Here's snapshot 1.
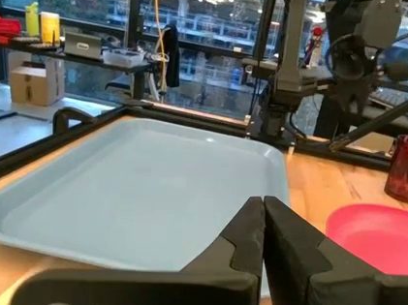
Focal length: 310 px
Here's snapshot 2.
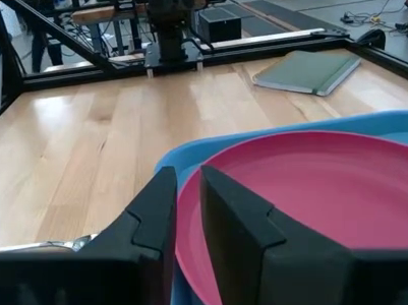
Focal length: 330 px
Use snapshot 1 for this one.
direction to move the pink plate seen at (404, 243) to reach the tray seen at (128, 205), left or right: left
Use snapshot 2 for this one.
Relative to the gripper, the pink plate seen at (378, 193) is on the right.
